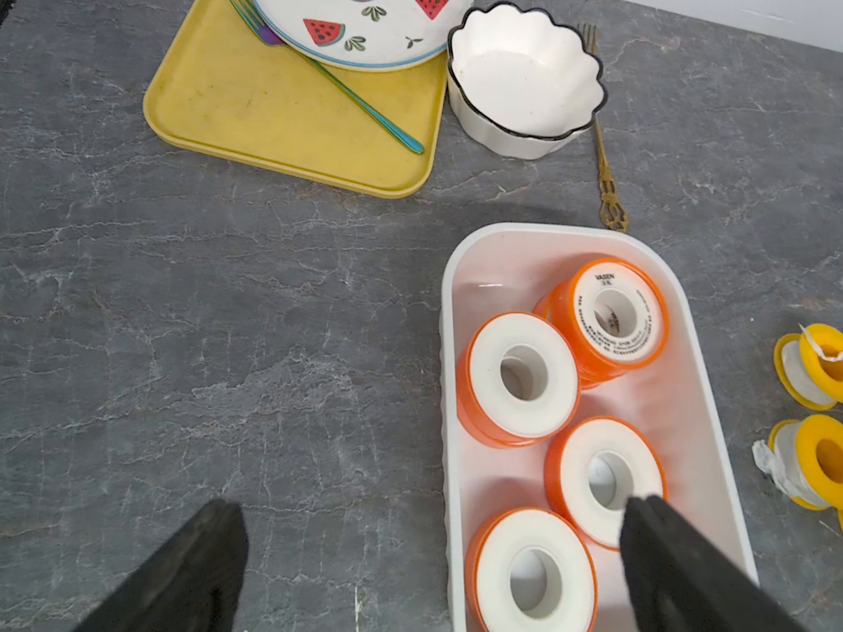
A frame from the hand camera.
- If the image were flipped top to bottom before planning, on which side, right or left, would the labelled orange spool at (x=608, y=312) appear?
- Right.
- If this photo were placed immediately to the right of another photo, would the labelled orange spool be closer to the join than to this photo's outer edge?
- No.
